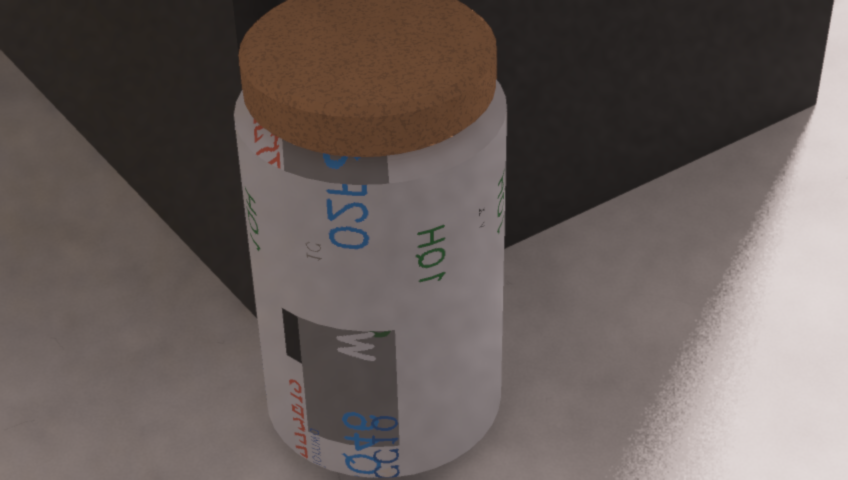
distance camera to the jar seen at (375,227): 37.2 cm
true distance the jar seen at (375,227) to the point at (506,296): 13.7 cm
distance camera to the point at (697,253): 51.8 cm
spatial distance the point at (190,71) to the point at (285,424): 11.4 cm
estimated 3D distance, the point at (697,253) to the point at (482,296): 13.9 cm
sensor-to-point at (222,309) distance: 49.8 cm
